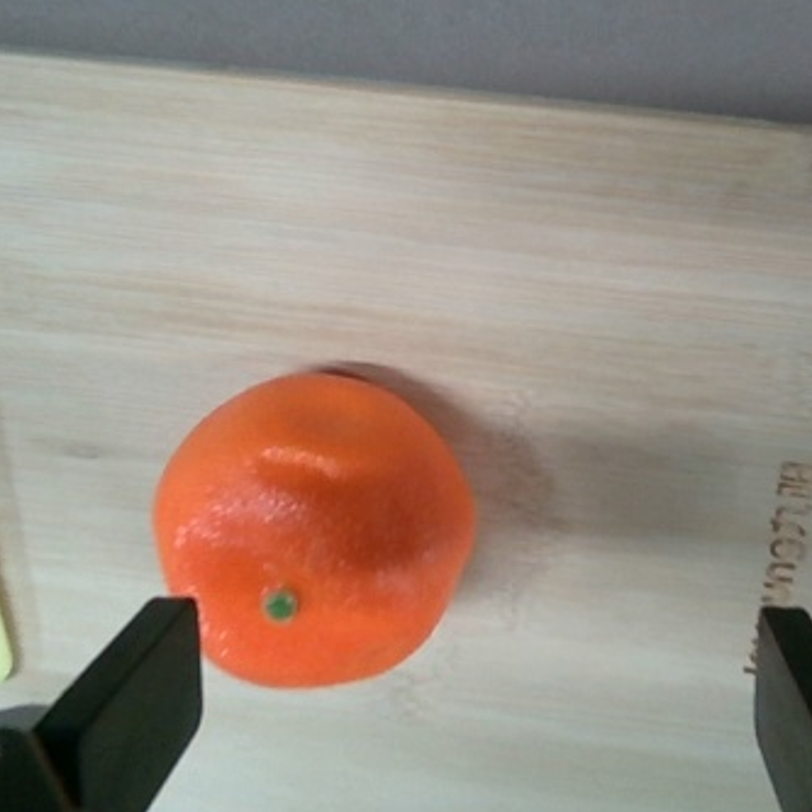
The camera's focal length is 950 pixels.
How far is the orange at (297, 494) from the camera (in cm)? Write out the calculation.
True span ≈ 7.3 cm
Opposite edges: (241, 393), (392, 666)
Span in pixels = sqrt((392 - 241)^2 + (666 - 393)^2) = 312 px
Depth = focal length * true span / span in pixels = 950 * 7.3 / 312 = 22.2 cm
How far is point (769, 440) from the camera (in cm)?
24.5
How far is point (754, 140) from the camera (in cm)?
22.3
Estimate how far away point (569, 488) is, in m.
0.25
